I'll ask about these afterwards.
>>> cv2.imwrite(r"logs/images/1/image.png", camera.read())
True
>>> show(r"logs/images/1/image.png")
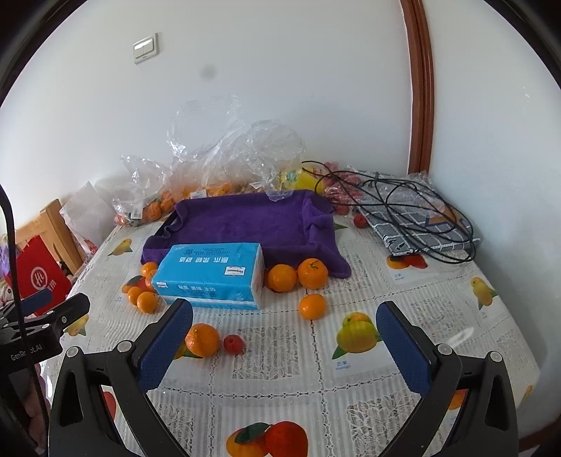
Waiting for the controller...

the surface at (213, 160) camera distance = 0.46 m.
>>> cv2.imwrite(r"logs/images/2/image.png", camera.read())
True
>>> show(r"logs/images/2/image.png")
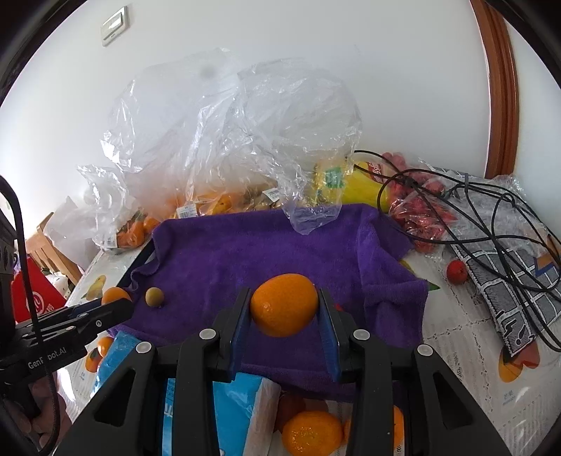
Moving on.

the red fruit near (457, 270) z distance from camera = 0.18 m.
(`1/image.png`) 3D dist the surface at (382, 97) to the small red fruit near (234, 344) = 0.69 m.
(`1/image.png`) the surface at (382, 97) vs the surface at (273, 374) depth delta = 0.28 m.
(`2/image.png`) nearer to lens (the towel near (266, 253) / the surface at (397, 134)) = The towel near (266, 253).
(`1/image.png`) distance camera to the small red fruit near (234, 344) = 0.23 m.
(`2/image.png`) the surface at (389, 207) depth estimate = 0.26 m.
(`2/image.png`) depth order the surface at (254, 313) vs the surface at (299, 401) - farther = The surface at (299, 401).
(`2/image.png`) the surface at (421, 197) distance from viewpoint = 0.23 m.
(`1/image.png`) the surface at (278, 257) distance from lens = 0.33 m.
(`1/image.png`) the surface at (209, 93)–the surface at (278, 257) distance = 0.49 m.
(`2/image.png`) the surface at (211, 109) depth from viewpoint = 0.20 m.
